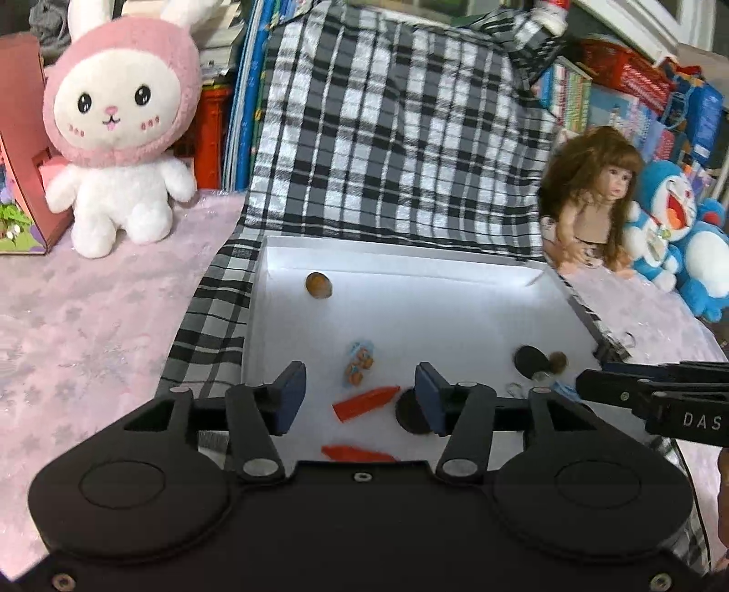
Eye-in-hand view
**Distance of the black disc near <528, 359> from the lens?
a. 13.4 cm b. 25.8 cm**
b.

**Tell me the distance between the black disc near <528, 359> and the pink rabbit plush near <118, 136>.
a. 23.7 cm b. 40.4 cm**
b.

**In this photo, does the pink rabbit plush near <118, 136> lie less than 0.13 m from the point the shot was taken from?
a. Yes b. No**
b.

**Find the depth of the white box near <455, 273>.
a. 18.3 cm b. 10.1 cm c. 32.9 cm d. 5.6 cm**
c.

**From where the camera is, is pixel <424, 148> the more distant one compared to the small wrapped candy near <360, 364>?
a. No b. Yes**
b.

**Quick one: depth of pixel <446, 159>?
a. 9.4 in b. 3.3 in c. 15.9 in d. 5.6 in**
c.

